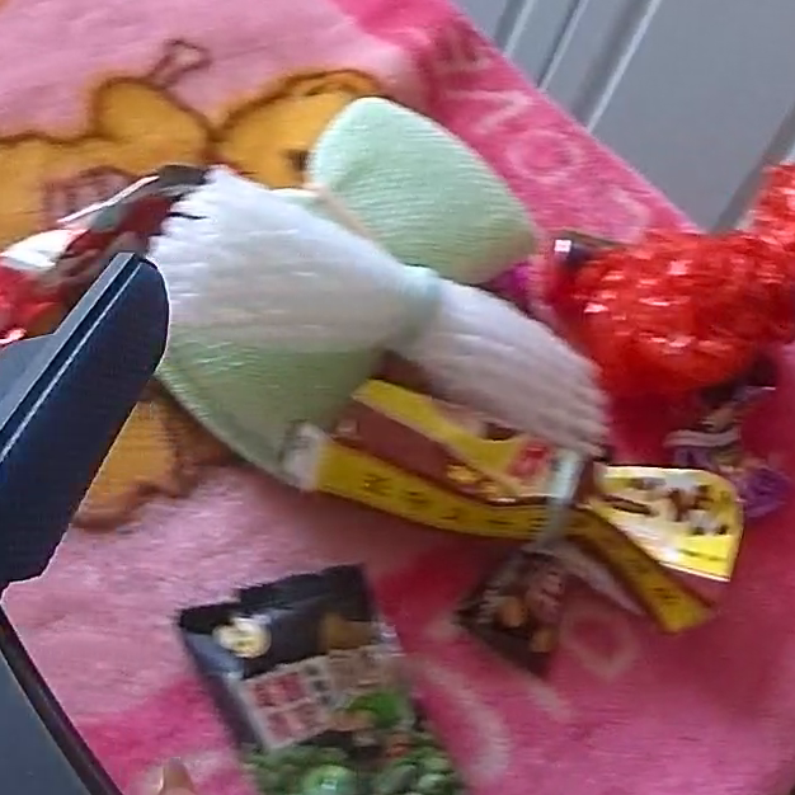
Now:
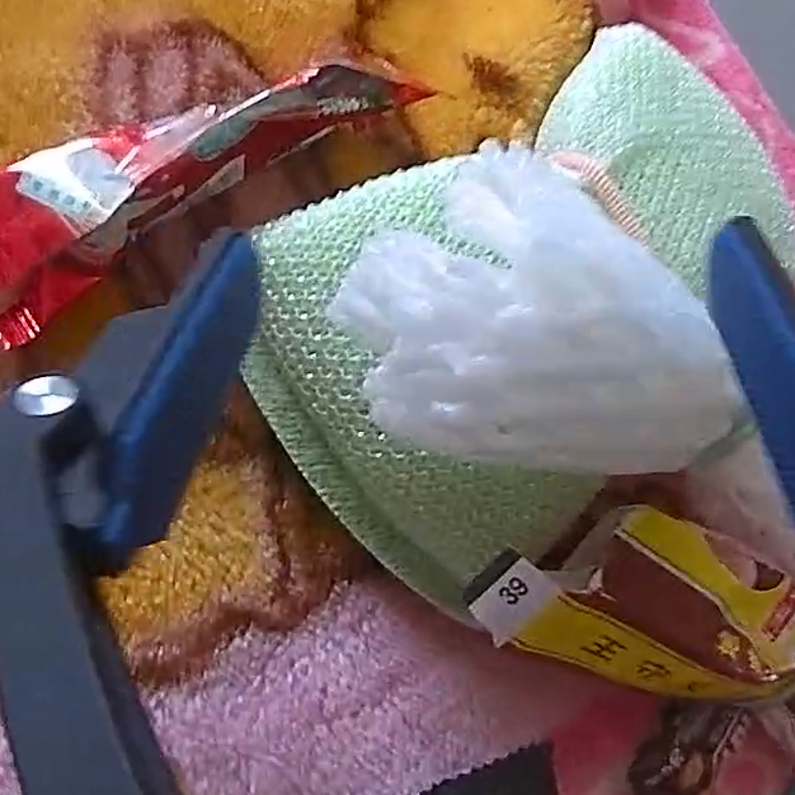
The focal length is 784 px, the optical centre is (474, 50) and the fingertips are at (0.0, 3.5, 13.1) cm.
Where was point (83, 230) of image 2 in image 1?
[39, 279]
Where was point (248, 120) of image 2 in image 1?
[124, 205]
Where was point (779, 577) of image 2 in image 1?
[512, 433]
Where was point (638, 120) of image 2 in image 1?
[352, 153]
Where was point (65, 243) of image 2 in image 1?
[31, 287]
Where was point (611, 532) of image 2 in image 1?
[354, 399]
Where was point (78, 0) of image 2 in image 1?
[27, 167]
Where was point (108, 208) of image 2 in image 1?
[52, 265]
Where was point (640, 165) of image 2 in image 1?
[355, 180]
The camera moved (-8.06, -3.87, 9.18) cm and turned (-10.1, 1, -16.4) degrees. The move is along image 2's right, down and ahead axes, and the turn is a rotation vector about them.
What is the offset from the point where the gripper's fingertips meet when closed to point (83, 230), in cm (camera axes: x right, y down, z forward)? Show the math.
Match in image 1: (39, 279)
Lens distortion: noticeable, but triangulation still works here
Corrected for the turn = (39, 279) rotated by (10.1, -1, 16.4) degrees = (3, 8)
Disparity in y = 8 - 230 = -222 px
Pixels from centre = 8 - 50 = -42 px
Depth = (focal length · move down - pixels from centre · move ahead) / disparity = (784 · (-3.87) - (-42) · 9.18) / (-222) = (-3034.08 - (-385.56)) / (-222) = -2648.52 / (-222) = 11.9 cm
Right of the camera ≈ -6.7 cm
Down from the camera ≈ 3.1 cm
From the fingertips = (right, down, depth) - fingertips = (-6.7, 3.1, 11.9) - (0.0, 3.5, 13.1) = (-6.7, -0.4, -1.2) cm
Would closing now pinch that exact spot? no
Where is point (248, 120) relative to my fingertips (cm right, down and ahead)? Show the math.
Match in image 1: (124, 205)
Lens distortion: noticeable, but triangulation still works here
Corrected for the turn = (124, 205) rotated by (10.1, -1, 16.4) degrees = (100, -39)
Disparity in y = -39 - 120 = -159 px
Pixels from centre = -39 - 50 = -89 px
Depth = (focal length · move down - pixels from centre · move ahead) / disparity = (784 · (-3.87) - (-89) · 9.18) / (-159) = (-3034.08 - (-817.02)) / (-159) = -2217.06 / (-159) = 13.9 cm
Right of the camera = (x - centre x) · depth / focal length = (248 - 474) · 13.9 / 784 = -4.0 cm
Down from the camera = (y - centre y) · depth / focal length = (120 - 50) · 13.9 / 784 = 1.2 cm
From the fingertips = (right, down, depth) - fingertips = (-4.0, 1.2, 13.9) - (0.0, 3.5, 13.1) = (-4.0, -2.3, 0.8) cm
Would closing now pinch that exact spot? no
